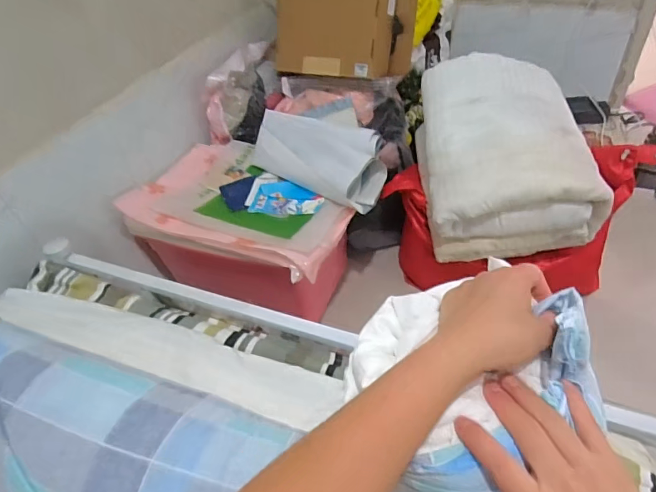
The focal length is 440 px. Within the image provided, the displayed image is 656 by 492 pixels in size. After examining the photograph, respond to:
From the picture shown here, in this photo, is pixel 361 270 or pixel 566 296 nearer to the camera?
pixel 566 296

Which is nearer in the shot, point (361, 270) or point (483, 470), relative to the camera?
point (483, 470)

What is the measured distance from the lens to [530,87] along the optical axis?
3.595 ft

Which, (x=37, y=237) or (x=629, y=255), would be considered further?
(x=629, y=255)

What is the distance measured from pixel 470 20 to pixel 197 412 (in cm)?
150.0

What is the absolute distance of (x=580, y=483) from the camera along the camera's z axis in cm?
28.0

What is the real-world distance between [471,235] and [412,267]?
348 millimetres

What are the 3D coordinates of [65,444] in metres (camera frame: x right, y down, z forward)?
(-0.302, 0.229, 0.530)

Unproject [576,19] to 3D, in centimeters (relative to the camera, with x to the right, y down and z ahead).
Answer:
(79.2, -72.0, 137.7)

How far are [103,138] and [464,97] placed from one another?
2.940 feet

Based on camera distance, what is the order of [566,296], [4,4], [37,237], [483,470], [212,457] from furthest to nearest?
[37,237]
[4,4]
[212,457]
[566,296]
[483,470]

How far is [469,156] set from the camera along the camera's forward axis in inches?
39.79

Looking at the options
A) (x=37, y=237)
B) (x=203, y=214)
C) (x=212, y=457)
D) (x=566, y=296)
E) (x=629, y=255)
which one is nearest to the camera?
(x=566, y=296)

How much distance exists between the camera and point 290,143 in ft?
4.031

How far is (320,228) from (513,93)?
566mm

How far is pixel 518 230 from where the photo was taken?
1.033m

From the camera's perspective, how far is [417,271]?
137.3cm

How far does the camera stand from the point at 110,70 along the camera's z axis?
3.719 ft

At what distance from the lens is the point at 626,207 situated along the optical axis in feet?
5.900

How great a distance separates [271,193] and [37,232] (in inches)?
21.44

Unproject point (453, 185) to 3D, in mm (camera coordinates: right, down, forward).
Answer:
(287, -138, 1005)

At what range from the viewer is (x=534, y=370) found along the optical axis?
35.1cm

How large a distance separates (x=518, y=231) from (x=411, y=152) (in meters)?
0.503
